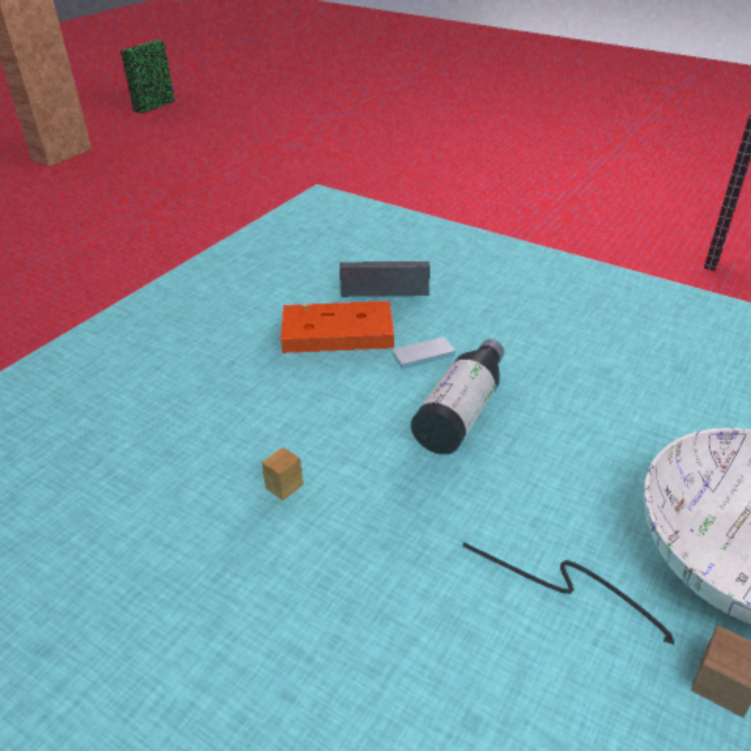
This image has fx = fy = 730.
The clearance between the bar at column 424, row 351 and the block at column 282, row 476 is 8.2 inches.
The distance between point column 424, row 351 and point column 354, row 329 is 3.6 inches.
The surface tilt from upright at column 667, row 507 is 46°.
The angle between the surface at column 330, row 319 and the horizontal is 1°.
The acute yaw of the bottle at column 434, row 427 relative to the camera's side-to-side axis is 62°.
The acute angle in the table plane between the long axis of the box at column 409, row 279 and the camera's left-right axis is 0°.
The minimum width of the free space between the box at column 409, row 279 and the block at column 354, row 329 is 1.7 inches.
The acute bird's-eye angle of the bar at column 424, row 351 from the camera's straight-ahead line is 69°.
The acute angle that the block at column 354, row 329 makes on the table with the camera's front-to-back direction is 88°.
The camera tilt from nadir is 52°.
